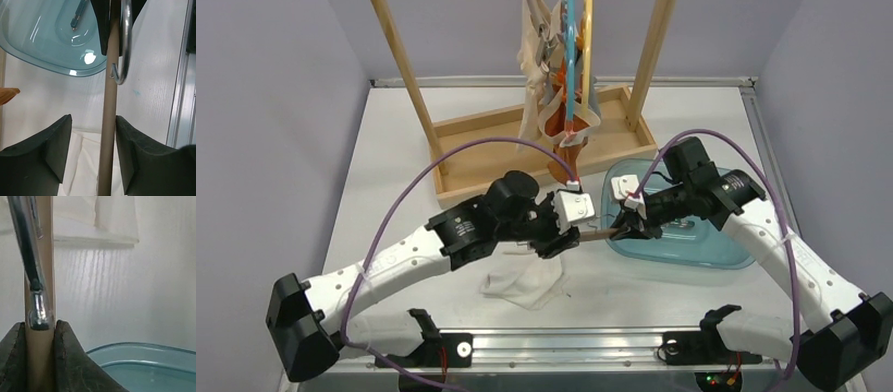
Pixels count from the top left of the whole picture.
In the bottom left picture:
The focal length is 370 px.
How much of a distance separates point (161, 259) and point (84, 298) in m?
0.09

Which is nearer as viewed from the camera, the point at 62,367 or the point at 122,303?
the point at 62,367

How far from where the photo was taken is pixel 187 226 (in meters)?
0.38

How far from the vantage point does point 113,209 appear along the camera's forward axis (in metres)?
0.36

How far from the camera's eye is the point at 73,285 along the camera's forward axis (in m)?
0.35

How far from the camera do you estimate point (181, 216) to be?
376 millimetres

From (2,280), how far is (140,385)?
159 mm

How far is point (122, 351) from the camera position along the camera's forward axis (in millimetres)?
271

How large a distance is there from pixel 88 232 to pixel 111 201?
1.64 inches

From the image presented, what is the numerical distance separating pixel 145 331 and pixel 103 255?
0.08m

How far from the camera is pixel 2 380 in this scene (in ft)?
0.28

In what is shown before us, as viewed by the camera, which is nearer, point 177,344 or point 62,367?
point 62,367

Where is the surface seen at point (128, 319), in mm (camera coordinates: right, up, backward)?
(28, -24, -355)

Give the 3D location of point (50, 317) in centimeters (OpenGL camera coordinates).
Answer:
(-1.6, -0.8, -12.2)

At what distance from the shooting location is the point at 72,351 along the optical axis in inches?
4.23

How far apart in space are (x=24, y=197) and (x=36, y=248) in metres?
0.02

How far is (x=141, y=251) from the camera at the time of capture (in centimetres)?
36.5

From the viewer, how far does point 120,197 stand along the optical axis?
36.6cm

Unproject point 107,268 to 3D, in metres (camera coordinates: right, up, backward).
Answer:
(0.008, 0.025, -0.357)
